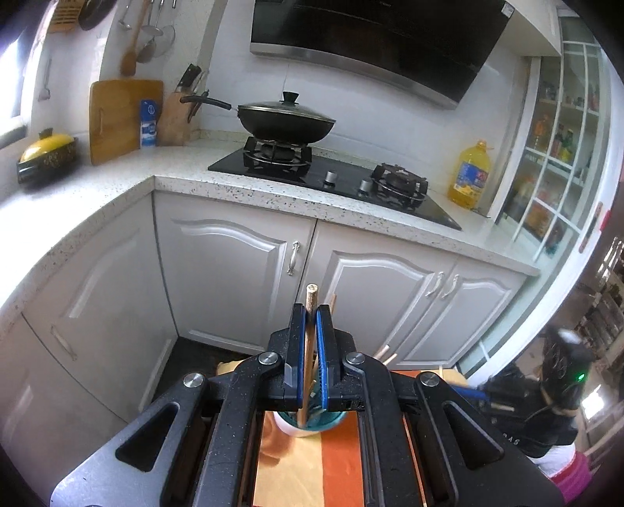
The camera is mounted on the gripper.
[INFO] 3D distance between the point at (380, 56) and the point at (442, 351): 128.8 centimetres
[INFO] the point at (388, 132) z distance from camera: 94.5 centimetres
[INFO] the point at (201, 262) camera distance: 66.4 centimetres
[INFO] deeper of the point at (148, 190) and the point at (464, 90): the point at (464, 90)
